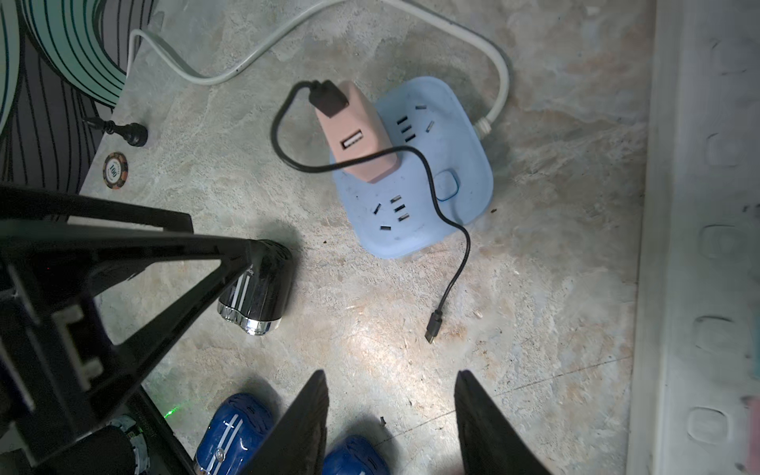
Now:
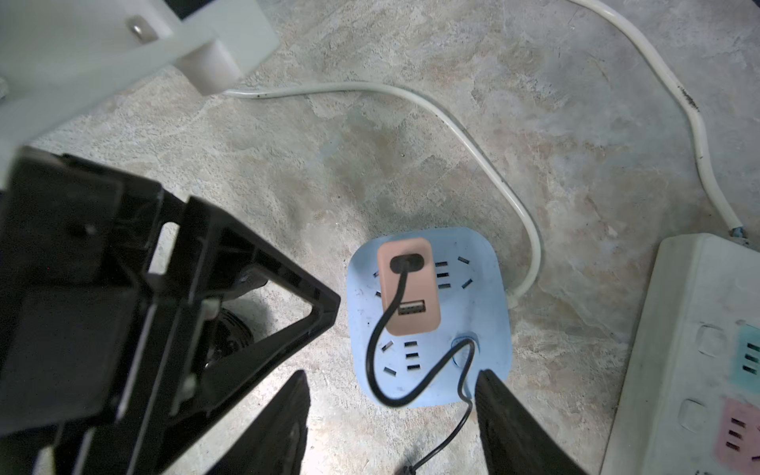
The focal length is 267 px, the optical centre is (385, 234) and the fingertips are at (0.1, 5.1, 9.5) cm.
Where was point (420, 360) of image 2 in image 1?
[407, 209]
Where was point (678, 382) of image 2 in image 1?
[695, 119]
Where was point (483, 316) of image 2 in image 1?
[452, 148]
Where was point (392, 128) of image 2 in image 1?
[341, 35]
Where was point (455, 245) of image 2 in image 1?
[409, 97]
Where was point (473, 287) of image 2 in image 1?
[436, 126]
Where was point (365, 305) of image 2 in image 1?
[351, 182]
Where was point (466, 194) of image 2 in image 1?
[422, 57]
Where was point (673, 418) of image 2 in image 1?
[696, 163]
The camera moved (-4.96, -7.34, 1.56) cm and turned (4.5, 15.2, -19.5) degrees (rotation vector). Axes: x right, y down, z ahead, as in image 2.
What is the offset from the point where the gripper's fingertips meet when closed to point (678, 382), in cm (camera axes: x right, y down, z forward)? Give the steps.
In image 1: (695, 119)
Lens distortion: small, but non-square pixels can throw off triangulation
Depth by eye ≈ 15.7 cm
Right of the camera ≈ 17.2 cm
Down from the camera ≈ 8.1 cm
From the fingertips = (right, down, depth) - fingertips = (17.2, 8.1, 15.7) - (0.1, 5.1, 9.5) = (17.1, 3.0, 6.2) cm
If I closed now, would that point be between the fingertips? no
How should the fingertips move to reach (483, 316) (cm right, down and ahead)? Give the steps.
In image 1: (452, 148)
Lens distortion: small, but non-square pixels can throw off triangulation
Depth by eye ≈ 16.1 cm
Right of the camera ≈ 5.9 cm
Down from the camera ≈ 4.6 cm
From the fingertips = (right, down, depth) - fingertips = (5.9, 4.6, 16.1) - (0.1, 5.1, 9.5) = (5.8, -0.5, 6.6) cm
If I closed now, would that point be between the fingertips? no
